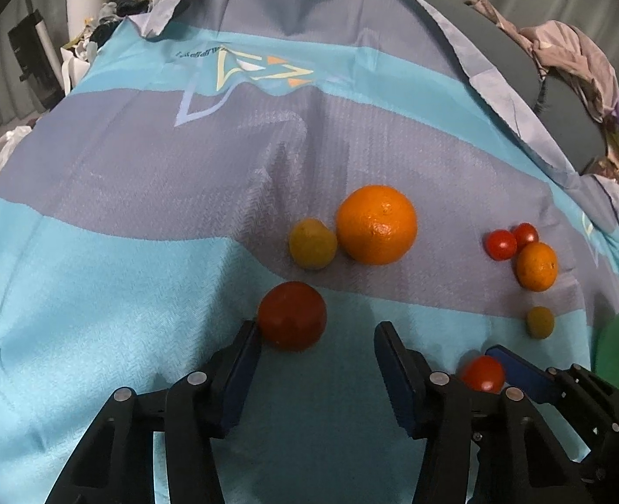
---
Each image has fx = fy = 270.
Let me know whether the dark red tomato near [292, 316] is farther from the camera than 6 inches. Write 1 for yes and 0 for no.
0
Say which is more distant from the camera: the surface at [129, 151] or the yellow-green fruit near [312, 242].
The surface at [129, 151] is the farther one.
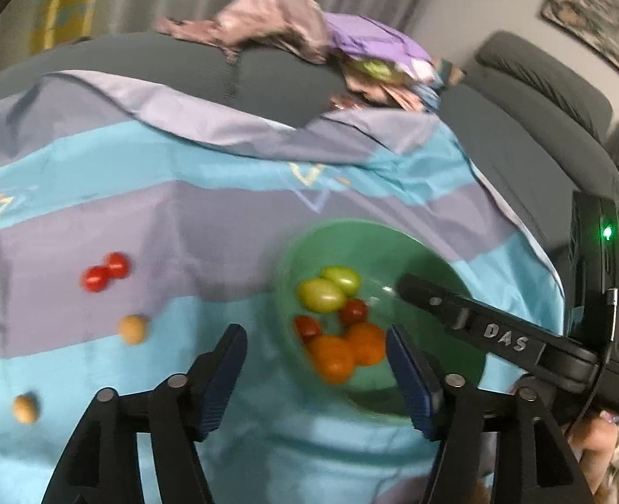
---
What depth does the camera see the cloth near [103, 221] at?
Close to 9.6 inches.
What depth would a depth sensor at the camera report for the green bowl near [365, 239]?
The depth is 11.5 inches.
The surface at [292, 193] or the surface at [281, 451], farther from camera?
The surface at [292, 193] is more distant.
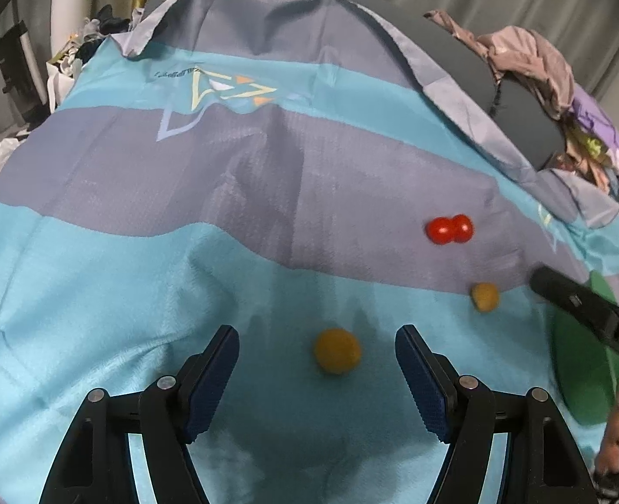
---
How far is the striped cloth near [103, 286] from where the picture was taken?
Close to 5.3 inches.
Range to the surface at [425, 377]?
3.1 inches.
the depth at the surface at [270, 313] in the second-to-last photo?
Its depth is about 10.2 inches.
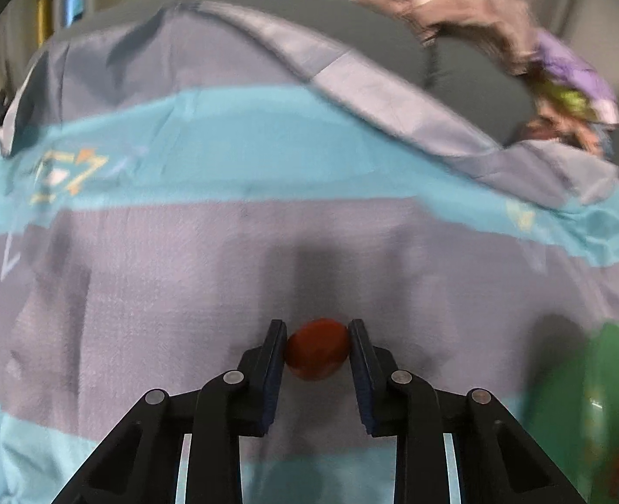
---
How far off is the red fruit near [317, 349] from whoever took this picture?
Approximately 4.1 inches.
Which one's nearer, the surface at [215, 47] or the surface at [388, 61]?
The surface at [215, 47].
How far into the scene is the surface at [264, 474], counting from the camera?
4.3 inches or so.
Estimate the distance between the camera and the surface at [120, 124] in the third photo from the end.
I'd say 14.4 inches.
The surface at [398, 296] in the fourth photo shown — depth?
Around 6.5 inches.
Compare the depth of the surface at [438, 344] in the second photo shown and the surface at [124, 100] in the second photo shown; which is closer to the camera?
Looks like the surface at [438, 344] in the second photo shown.
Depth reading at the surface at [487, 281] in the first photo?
That's 6.8 inches.
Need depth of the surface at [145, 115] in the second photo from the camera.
14.7 inches, roughly.
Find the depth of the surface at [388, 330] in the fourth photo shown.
Depth: 6.1 inches.
